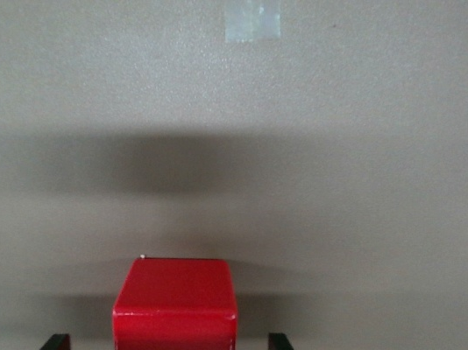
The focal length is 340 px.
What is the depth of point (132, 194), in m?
0.164
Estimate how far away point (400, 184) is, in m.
0.162
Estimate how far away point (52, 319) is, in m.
0.184
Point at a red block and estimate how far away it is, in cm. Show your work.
Position in the image: (175, 308)
Edges: (114, 332), (235, 334)
Size in the image = √((235 − 114)² + (334 − 332)²) = 121 px
Real size ≈ 4.7 cm
Distance from the camera = focal length × real size ÷ size in the image = 340 × 4.7 ÷ 121 = 13.2 cm
